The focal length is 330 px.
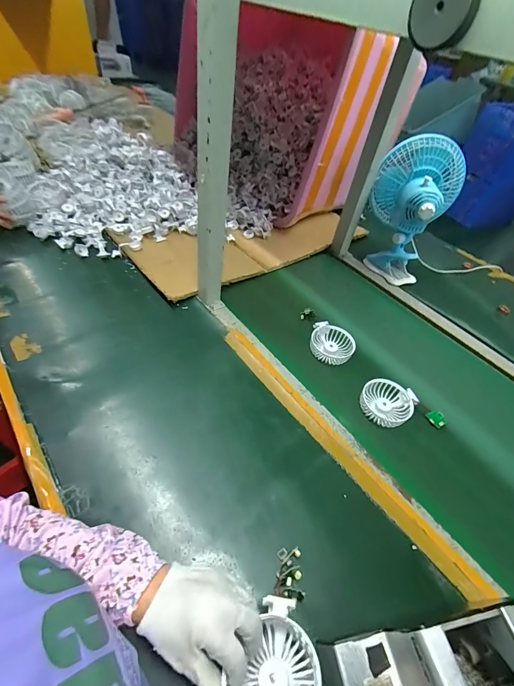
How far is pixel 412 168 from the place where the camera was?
76.9cm

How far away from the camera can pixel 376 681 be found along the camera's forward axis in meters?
0.292

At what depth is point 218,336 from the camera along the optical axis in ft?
2.207

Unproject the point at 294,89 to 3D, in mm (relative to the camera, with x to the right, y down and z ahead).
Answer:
(108, -748, 999)

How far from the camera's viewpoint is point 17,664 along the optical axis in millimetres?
189

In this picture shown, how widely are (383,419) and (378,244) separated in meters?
0.628

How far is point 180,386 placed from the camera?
588 mm

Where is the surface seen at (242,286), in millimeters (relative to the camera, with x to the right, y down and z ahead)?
(-36, -136, 804)

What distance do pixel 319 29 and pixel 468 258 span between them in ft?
2.566

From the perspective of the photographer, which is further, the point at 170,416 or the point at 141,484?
the point at 170,416

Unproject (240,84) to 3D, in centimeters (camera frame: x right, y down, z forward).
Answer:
(-5.3, -81.5, 106.5)

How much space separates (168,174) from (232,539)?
91.8 cm

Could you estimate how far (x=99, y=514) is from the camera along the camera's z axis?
42.4 cm

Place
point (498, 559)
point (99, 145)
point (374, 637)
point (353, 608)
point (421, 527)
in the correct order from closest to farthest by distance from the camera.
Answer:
point (374, 637), point (353, 608), point (421, 527), point (498, 559), point (99, 145)

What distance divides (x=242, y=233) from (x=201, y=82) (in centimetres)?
48.9

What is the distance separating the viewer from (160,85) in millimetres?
1607

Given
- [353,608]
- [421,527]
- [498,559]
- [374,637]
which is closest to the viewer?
[374,637]

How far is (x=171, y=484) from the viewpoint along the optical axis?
18.44 inches

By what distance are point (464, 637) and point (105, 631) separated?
0.356 metres

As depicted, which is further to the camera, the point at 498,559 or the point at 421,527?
the point at 498,559

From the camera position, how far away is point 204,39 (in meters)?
0.406

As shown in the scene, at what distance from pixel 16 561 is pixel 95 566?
110 millimetres

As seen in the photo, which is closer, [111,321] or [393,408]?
[393,408]
